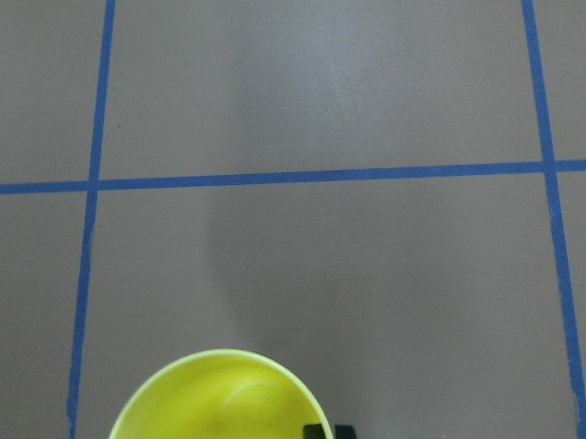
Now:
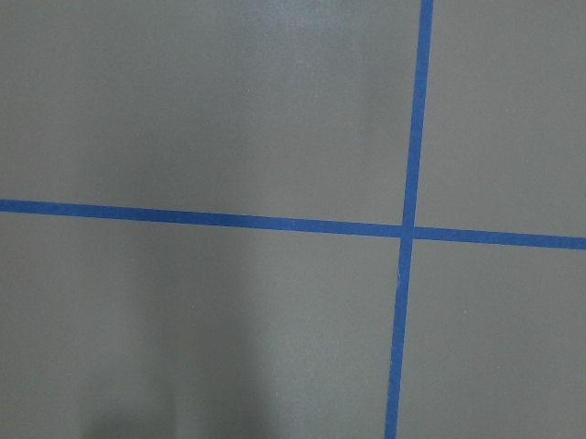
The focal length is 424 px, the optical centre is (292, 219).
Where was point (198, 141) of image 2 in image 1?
[340, 110]
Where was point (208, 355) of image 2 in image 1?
[371, 304]
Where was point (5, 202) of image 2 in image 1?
[176, 179]
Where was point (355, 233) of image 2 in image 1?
[497, 172]
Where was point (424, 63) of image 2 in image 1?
[530, 24]
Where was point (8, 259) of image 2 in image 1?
[178, 229]
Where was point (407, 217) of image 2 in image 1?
[546, 153]
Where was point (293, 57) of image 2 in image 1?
[414, 34]
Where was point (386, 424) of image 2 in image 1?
[570, 365]
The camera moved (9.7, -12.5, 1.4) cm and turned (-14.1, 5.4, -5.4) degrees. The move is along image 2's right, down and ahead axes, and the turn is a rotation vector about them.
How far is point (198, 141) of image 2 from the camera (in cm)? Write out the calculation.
In image 1: (340, 110)
Lens distortion: small
Corrected for the turn = (340, 110) rotated by (14.1, -5.4, 5.4) degrees = (319, -6)
Shift in y = -6 - 141 = -147 px
Pixels from centre = -6 - 219 = -225 px
Depth = (focal length * move down - pixels from centre * move ahead) / shift = (424 * (-12.5) - (-225) * 1.4) / (-147) = (-5300 - (-315)) / (-147) = -4985 / (-147) = 33.9 cm
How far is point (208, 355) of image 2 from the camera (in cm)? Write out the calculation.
In image 1: (371, 304)
Lens distortion: small
Corrected for the turn = (371, 304) rotated by (14.1, -5.4, 5.4) degrees = (326, 203)
Shift in y = 203 - 355 = -152 px
Pixels from centre = 203 - 219 = -16 px
Depth = (focal length * move down - pixels from centre * move ahead) / shift = (424 * (-12.5) - (-16) * 1.4) / (-152) = (-5300 - (-22.4)) / (-152) = -5277.6 / (-152) = 34.7 cm
